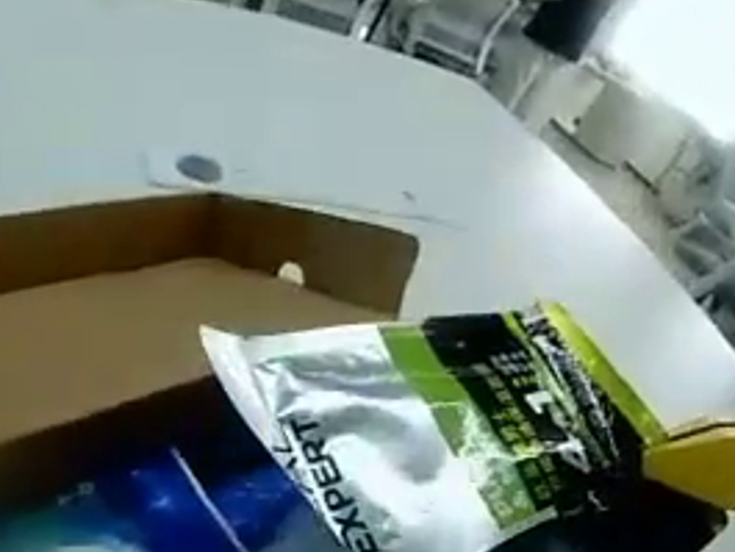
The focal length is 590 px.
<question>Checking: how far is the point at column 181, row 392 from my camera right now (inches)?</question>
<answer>Approximately 7.3 in.</answer>
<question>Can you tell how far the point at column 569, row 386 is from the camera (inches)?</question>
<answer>Approximately 7.3 in.</answer>
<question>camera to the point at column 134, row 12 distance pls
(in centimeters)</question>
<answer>Approximately 72.8 cm.</answer>
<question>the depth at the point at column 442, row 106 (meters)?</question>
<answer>Approximately 0.916 m.</answer>
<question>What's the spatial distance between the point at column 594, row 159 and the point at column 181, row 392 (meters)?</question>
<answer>Approximately 4.679 m.</answer>
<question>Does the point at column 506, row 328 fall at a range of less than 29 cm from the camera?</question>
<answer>Yes.</answer>
